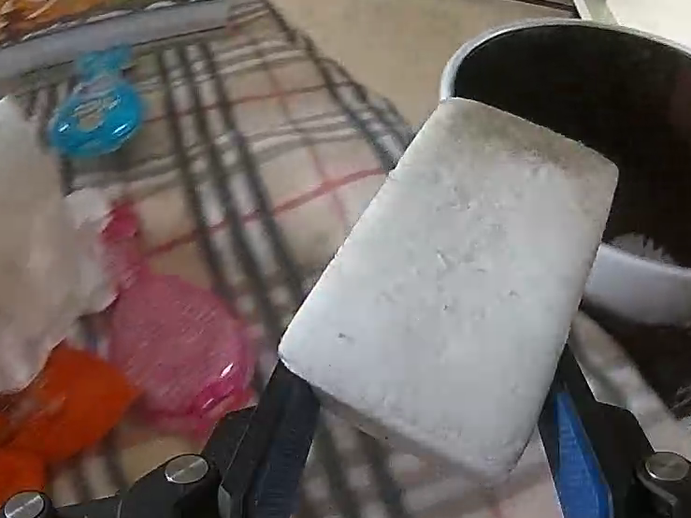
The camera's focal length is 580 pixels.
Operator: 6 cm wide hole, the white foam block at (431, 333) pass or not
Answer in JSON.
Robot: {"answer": true}
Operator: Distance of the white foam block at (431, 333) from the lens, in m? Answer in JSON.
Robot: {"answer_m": 0.104}
